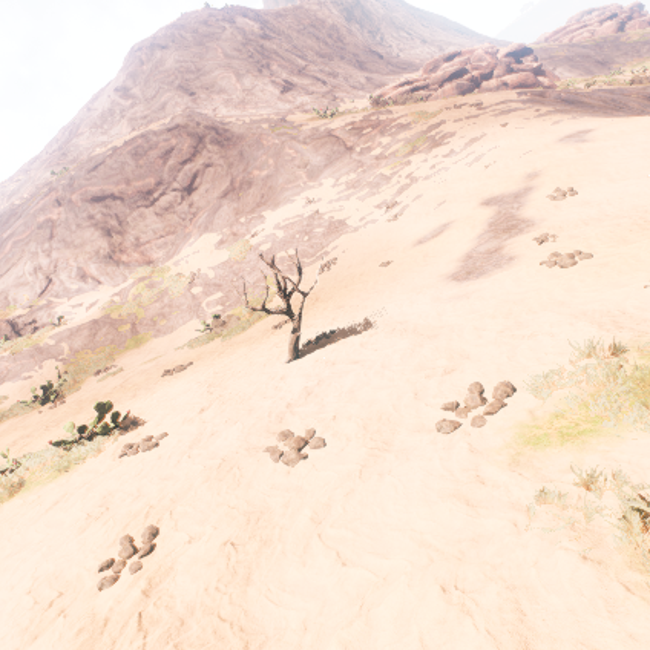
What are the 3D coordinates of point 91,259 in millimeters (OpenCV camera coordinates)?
(-11719, -3233, 24885)

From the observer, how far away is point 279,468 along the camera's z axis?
490cm

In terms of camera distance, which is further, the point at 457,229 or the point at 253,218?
the point at 253,218

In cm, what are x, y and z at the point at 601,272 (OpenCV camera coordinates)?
(399, -75, 706)

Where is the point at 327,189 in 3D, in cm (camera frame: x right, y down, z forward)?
(10, -579, 2127)

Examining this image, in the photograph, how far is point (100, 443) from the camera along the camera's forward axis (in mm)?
8016

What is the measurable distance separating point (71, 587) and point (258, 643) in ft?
7.39

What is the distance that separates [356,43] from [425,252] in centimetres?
5637

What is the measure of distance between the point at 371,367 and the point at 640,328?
3248 millimetres

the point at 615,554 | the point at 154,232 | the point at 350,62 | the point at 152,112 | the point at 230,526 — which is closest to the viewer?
the point at 615,554

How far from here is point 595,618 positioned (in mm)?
2222

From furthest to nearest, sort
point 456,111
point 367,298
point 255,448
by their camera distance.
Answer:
point 456,111 → point 367,298 → point 255,448

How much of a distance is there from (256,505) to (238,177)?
22662mm

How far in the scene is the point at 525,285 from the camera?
786cm

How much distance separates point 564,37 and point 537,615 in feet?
244

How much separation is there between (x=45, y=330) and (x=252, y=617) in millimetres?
19909

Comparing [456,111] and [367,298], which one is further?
[456,111]

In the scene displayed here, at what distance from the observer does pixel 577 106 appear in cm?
2031

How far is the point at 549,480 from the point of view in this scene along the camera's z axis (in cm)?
328

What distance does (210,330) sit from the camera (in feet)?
51.4

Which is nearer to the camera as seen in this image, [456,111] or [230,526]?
[230,526]

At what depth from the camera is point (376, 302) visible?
1064cm

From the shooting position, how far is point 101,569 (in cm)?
428
